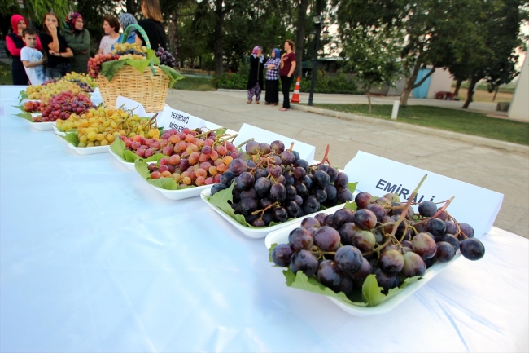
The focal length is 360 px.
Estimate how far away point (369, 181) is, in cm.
66.2
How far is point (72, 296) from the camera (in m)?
0.410
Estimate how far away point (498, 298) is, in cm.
44.5
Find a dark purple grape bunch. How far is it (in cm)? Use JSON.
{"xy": [374, 243], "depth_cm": 39.4}
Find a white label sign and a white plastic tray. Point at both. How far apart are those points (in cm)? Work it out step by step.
White label sign: pixel (431, 188), depth ~ 58.5 cm
White plastic tray: pixel (352, 308), depth ~ 36.9 cm
Difference across the image ~ 21.7 cm
Depth difference = 58.5 - 36.9 = 21.6 cm
Straight-line distance = sqrt(difference across the image**2 + depth difference**2) = sqrt(21.7**2 + 21.6**2) = 30.6 cm
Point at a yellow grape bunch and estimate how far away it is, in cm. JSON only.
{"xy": [105, 125], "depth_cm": 82.2}
